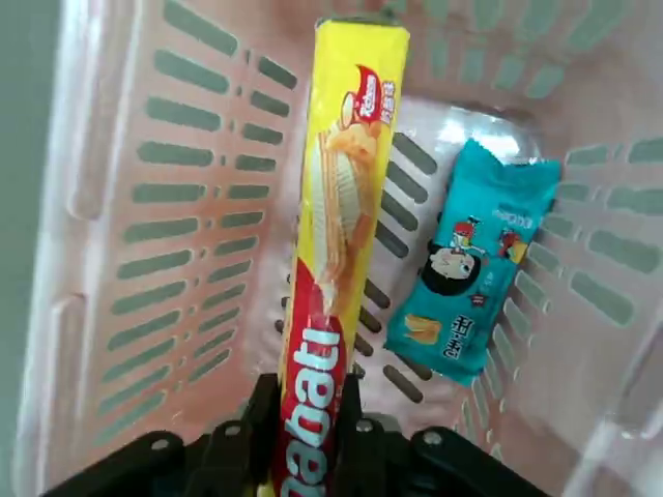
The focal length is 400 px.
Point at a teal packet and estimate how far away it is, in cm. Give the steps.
Location: (498, 202)
Edges: (428, 365), (510, 164)
Size in pixels = √((510 − 428)² + (365 − 164)²) = 217 px
Actual size ≈ 12.2 cm
Distance = focal length × actual size ÷ size in pixels = 400 × 12.2 ÷ 217 = 22.5 cm
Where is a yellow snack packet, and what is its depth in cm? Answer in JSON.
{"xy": [359, 57], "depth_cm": 9.9}
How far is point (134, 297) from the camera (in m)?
0.17
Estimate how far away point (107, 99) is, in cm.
13.0
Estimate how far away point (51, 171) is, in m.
0.13
